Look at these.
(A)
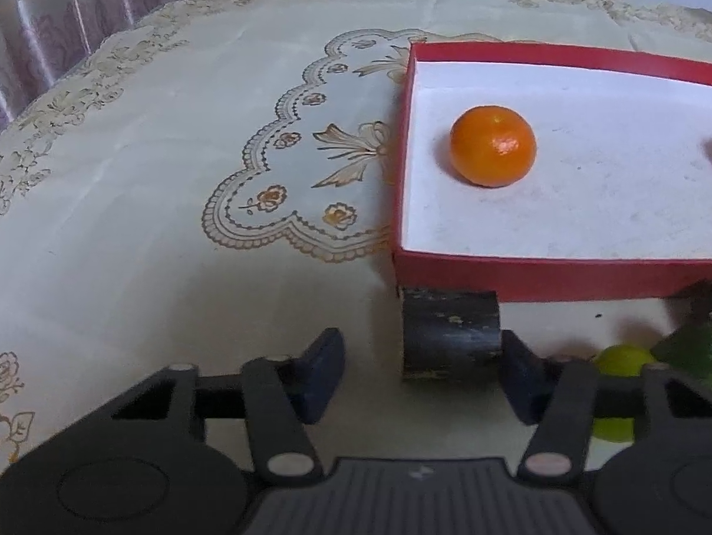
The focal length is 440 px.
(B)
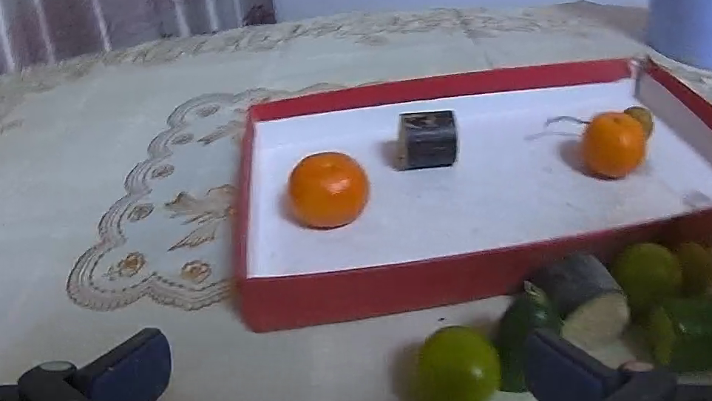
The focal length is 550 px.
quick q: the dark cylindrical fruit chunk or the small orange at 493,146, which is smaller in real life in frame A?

the dark cylindrical fruit chunk

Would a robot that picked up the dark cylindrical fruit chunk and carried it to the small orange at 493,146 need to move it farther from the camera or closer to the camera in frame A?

farther

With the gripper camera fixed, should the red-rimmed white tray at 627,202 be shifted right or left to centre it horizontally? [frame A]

left

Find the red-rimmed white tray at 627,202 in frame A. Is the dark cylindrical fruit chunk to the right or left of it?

left

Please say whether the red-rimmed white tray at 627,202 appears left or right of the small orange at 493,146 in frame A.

right

